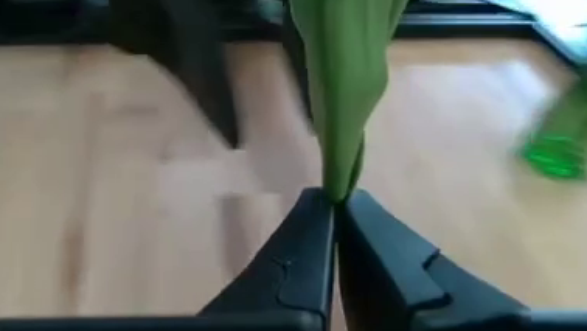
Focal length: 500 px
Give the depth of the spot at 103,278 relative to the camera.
roughly 314 mm

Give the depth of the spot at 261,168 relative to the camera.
roughly 397 mm

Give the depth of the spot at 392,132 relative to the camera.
roughly 447 mm

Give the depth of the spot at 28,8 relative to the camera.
roughly 181 mm

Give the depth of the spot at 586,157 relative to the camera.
roughly 407 mm

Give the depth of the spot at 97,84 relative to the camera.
roughly 453 mm

